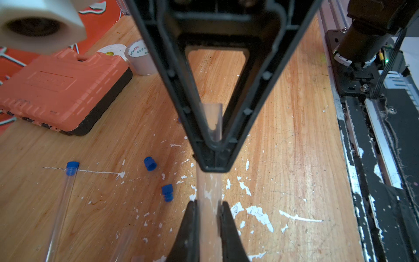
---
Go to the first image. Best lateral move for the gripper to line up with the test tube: left.
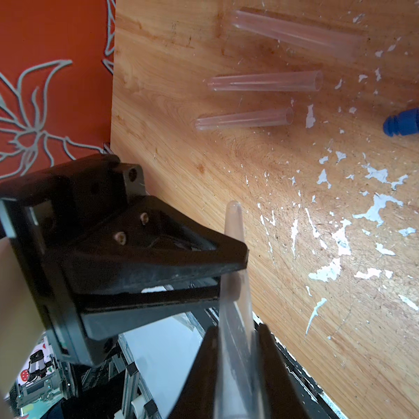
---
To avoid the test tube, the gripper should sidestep left.
